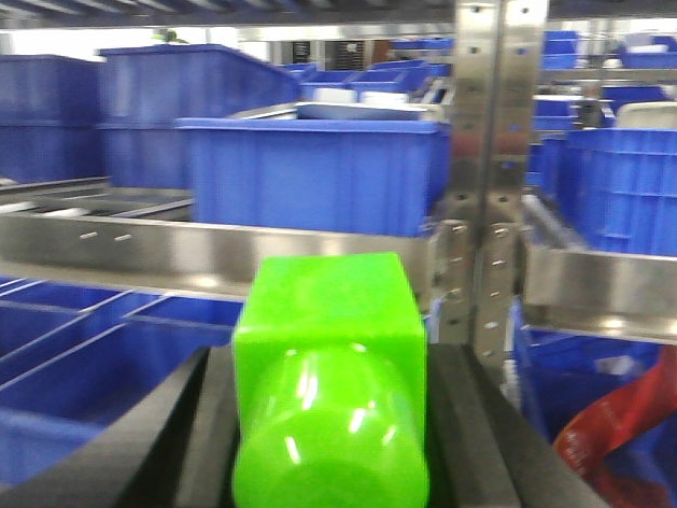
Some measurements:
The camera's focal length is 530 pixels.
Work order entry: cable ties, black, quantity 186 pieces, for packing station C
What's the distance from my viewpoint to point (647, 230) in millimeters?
704 mm.
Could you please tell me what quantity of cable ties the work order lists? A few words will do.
186 pieces
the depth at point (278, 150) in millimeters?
729 mm.
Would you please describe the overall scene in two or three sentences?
The photo shows metal shelving filled with many blue plastic containers. In the foreground, a bright green object with a glossy, rounded front sits between dark gripper parts. A crumpled, shiny red item is visible at the lower right.
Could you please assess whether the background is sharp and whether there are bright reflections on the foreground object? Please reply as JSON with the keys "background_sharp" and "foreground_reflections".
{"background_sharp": false, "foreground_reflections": true}
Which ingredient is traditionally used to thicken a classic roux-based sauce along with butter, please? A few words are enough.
Wheat flour
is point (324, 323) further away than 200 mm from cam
Nope.
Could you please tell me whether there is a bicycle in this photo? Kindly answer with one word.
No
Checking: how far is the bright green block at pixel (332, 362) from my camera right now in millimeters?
87 mm.
